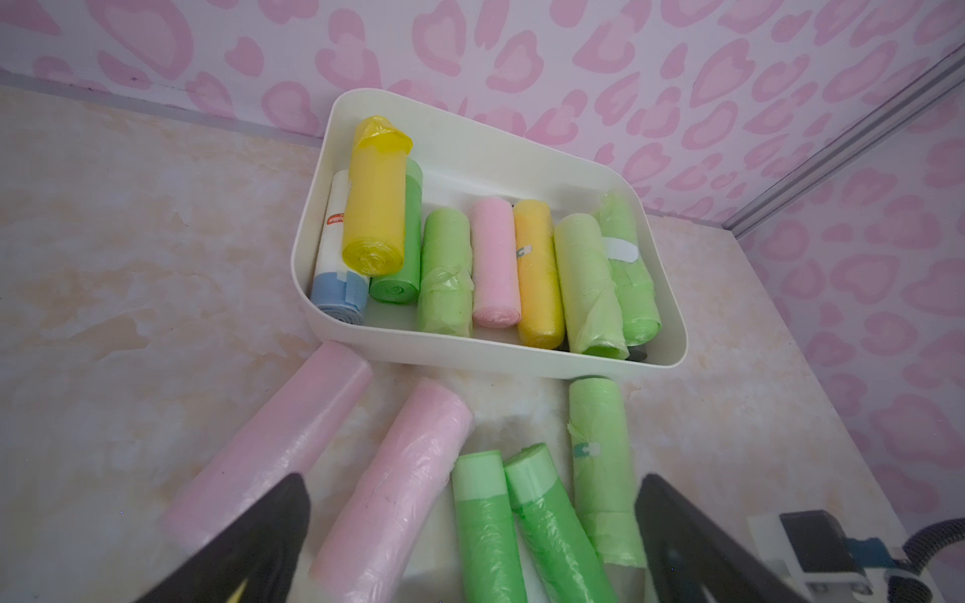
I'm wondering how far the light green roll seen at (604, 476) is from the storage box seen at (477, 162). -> Approximately 0.335m.
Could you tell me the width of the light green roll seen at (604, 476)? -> Approximately 0.048m.
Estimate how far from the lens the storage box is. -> Approximately 0.408m.
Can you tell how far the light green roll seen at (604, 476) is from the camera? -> Approximately 0.272m.
